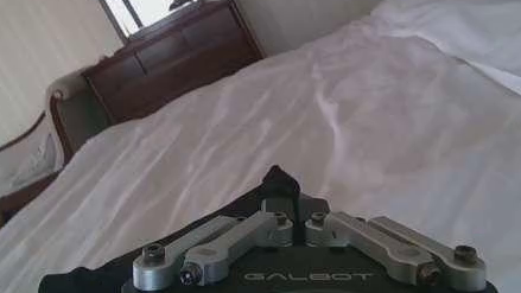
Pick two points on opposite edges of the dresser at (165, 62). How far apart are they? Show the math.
Physical size ≈ 113.3 cm
Edges: (98, 98), (244, 22)
Size in the image = √((244 − 98)² + (98 − 22)²) = 165 px
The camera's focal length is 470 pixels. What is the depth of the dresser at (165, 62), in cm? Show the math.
Distance from the camera = focal length × physical size / size in the image = 470 × 113.3 / 165 = 322.7 cm
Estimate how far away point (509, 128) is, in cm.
47.5
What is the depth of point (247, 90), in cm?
131.4
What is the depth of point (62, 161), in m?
2.995
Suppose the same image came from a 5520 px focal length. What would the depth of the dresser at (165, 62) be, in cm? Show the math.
Distance from the camera = focal length × physical size / size in the image = 5520 × 113.3 / 165 = 3790.4 cm
